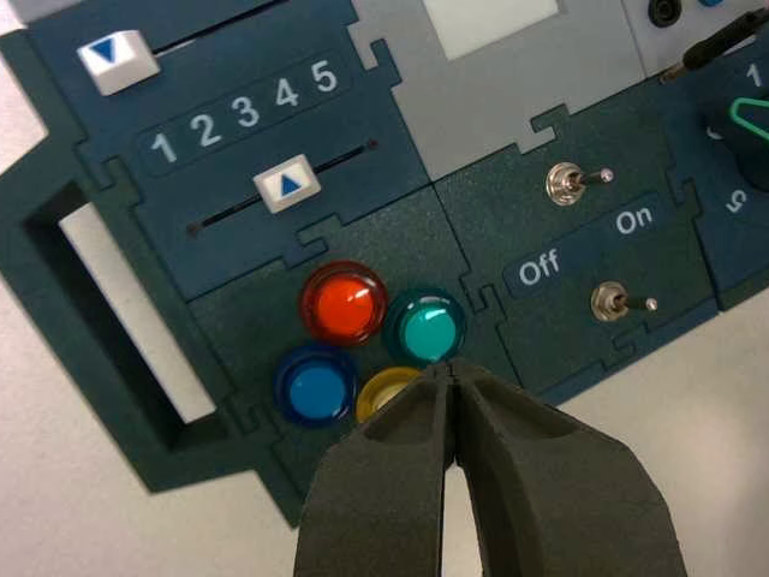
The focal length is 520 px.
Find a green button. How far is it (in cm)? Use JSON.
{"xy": [429, 325], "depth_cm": 19.5}
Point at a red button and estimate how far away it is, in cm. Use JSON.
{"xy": [344, 289], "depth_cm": 18.7}
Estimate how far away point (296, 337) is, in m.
0.194
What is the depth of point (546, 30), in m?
0.197
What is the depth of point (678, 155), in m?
0.216
